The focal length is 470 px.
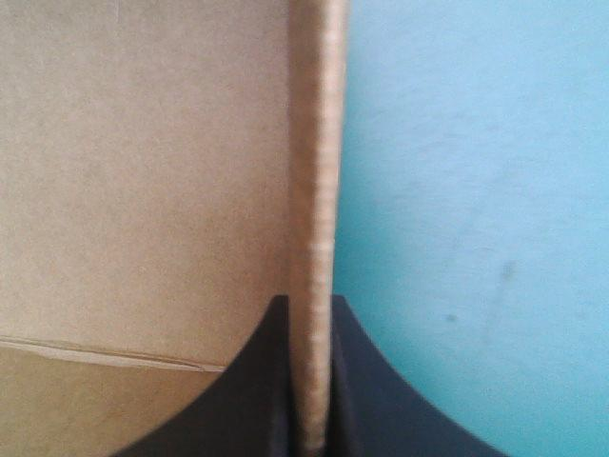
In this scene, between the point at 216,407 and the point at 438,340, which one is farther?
the point at 438,340

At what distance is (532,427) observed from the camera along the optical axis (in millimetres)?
257

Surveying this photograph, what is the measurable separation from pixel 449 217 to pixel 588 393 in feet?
0.397

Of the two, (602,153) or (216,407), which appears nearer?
(216,407)

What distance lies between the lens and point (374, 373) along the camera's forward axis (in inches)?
3.27

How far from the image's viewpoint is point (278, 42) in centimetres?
23.4

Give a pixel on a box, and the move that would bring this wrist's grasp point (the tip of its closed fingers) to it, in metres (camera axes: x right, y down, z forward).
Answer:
(144, 171), offset (-0.086, -0.050, 0.127)

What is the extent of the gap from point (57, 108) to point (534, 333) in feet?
0.915

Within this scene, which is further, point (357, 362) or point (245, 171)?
point (245, 171)

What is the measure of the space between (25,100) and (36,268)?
0.091 metres

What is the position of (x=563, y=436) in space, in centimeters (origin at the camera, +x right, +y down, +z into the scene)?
(14.0, 12.4, 25.5)

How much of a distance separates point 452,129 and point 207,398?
20.5 cm

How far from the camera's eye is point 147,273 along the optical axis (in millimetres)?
257

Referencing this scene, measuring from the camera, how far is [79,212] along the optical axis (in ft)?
0.841

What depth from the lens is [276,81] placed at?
0.237 m

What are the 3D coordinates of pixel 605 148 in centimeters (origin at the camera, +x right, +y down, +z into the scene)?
(15.2, -2.9, 23.9)

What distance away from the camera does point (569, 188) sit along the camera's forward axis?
243 millimetres

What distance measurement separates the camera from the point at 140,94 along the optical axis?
0.243 m
